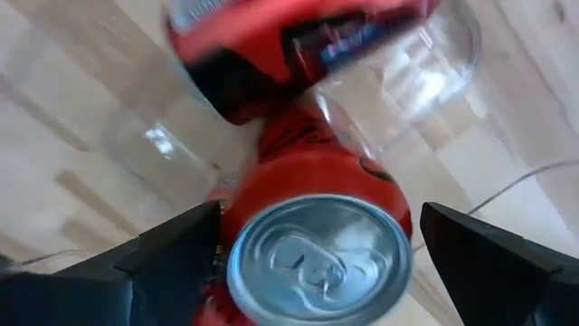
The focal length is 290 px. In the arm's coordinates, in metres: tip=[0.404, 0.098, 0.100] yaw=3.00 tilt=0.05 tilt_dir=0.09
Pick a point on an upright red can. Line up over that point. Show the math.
Upright red can: pixel (316, 240)
Spot straight below the gripper: (321, 214)
Error right in the image: about -0.003 m
Error up in the image: about 0.004 m
Image right, in the arm's axes = (cos(yaw), sin(yaw)) = (cos(3.00), sin(3.00)) = (-0.990, 0.141)
Image up, in the arm's axes = (-sin(yaw), cos(yaw)) = (-0.141, -0.990)
Move = error right * image right + error up * image up = -0.003 * (-0.990, 0.141) + 0.004 * (-0.141, -0.990) = (0.002, -0.004) m
New position = tip + move = (0.404, 0.098) + (0.002, -0.004) = (0.406, 0.094) m
Length of the move = sqrt(0.002^2 + (-0.004)^2) = 0.004 m
Lined up already (within 0.02 m)? 0.004 < 0.02, so yes
